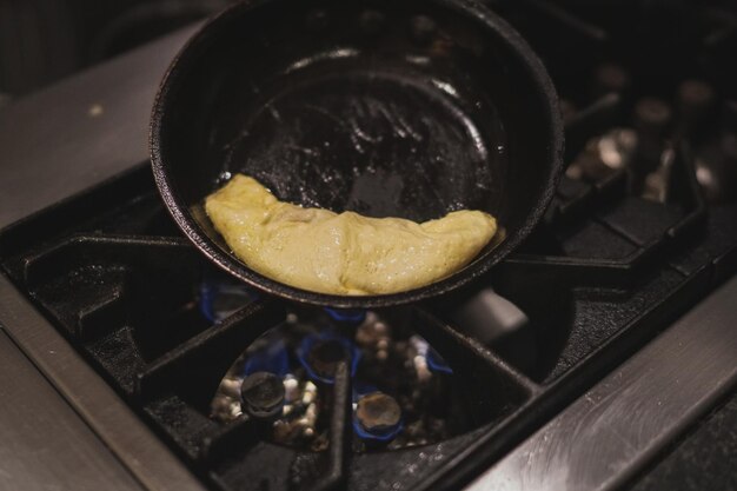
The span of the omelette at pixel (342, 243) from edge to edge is forty-seven millimetres.
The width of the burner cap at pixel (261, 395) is twenty-five millimetres.
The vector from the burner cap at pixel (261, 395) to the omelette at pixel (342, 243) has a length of ninety-nine millimetres.
